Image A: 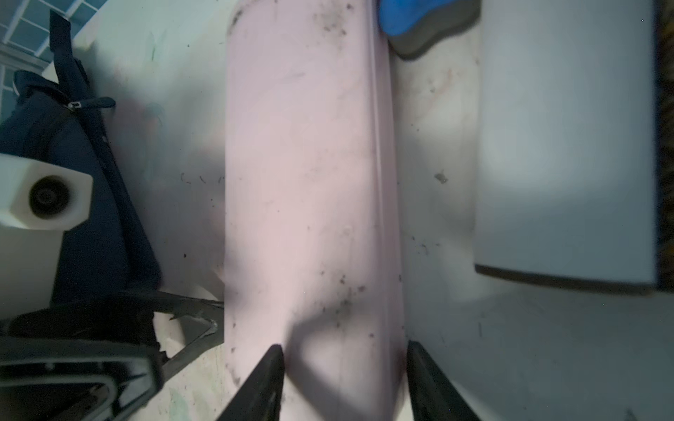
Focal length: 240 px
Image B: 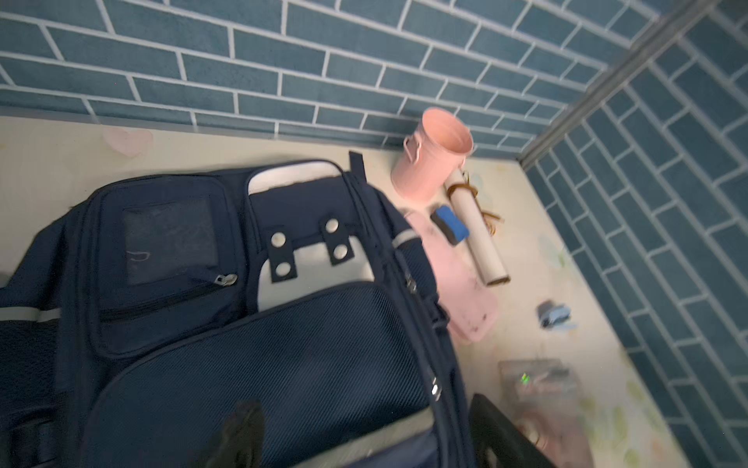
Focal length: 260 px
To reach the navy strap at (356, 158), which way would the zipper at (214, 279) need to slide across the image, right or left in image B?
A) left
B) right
B
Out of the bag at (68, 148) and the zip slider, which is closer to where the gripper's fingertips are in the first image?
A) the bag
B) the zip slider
A
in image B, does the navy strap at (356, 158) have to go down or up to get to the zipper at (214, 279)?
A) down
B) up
A
